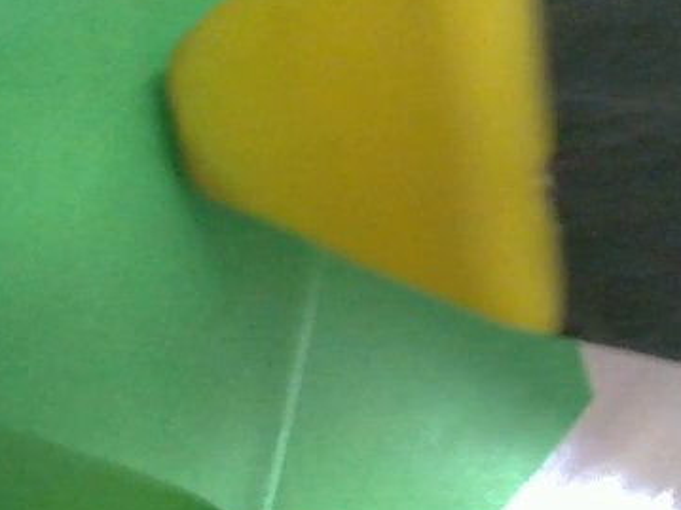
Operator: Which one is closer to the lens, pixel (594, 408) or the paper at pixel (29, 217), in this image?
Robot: The nearer one is the paper at pixel (29, 217).
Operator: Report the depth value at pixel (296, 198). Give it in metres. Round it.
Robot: Approximately 0.06 metres.
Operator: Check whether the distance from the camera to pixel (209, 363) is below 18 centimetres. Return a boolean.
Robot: True
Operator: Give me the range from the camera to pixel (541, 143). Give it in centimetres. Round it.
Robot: Looks like 5 centimetres.
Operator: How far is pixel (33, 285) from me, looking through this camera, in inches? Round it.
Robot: Its depth is about 3 inches.
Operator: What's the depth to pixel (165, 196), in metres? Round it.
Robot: Somewhere near 0.08 metres.
